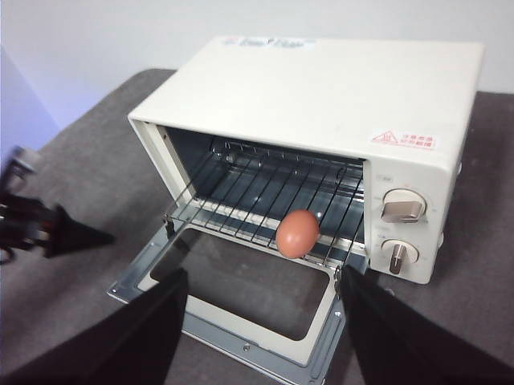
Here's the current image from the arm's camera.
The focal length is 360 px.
I need the approach-axis distance from the fingertips to the red sticker at pixel (401,140). Use centimetres. Number only.
Answer:
20.2
How far is the red sticker at pixel (401,140) laterally from where the fingertips are? Use centimetres. Number only. Positive means right.
Answer:
11.8
